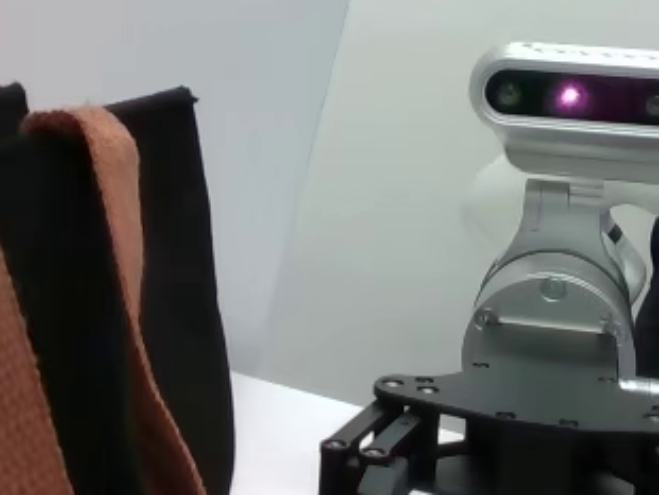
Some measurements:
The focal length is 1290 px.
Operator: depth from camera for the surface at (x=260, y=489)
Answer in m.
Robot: 0.697 m
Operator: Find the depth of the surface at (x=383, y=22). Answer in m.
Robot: 1.607 m
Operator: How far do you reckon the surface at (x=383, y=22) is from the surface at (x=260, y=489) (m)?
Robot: 1.004 m
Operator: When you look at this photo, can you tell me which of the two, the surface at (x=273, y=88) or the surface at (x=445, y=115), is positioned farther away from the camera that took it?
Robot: the surface at (x=445, y=115)
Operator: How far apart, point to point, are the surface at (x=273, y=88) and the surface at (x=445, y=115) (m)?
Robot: 0.840 m
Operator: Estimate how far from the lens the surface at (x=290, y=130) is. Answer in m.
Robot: 0.830 m
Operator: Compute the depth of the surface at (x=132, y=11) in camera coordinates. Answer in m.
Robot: 0.821 m
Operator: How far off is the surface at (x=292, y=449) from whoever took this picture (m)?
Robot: 0.765 m
